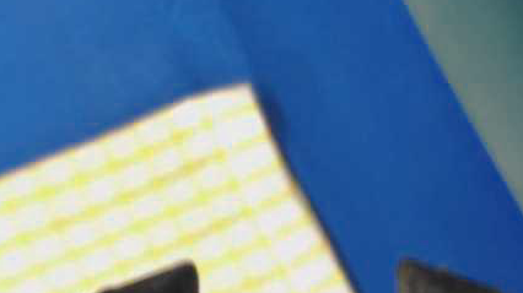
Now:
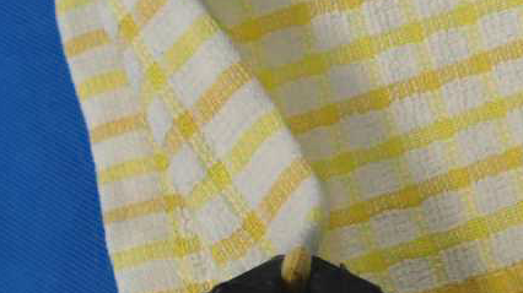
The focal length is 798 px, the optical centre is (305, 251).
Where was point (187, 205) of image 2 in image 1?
out of view
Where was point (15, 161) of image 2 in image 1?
out of view
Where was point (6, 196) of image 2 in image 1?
out of view
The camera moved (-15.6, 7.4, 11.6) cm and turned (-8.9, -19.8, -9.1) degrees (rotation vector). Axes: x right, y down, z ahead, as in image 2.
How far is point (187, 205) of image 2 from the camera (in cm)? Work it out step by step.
In image 1: out of view, so can't triangulate
Depth ≈ 20.4 cm
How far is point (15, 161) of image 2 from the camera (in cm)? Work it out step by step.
In image 1: out of view, so can't triangulate
Depth ≈ 24.1 cm
